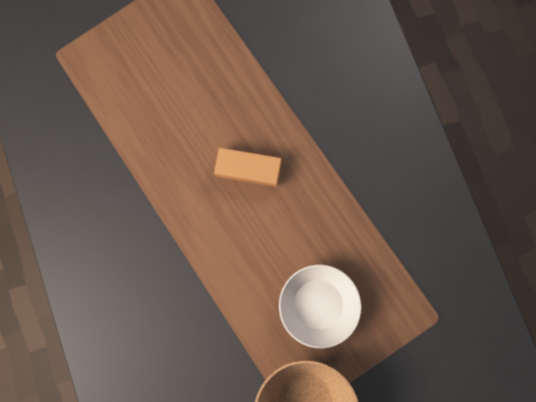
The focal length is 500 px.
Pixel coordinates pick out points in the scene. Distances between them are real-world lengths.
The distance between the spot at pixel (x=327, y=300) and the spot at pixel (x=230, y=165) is 21.2 cm.
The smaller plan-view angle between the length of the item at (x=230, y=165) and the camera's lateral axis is 10°.
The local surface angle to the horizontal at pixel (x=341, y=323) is 52°.
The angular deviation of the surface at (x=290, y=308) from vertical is 37°.
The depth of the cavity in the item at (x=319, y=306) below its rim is 2.5 cm.
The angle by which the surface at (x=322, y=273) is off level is 55°.
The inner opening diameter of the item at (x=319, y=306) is 9.6 cm.
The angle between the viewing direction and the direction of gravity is 8°.
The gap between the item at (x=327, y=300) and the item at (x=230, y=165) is 11.1 cm.
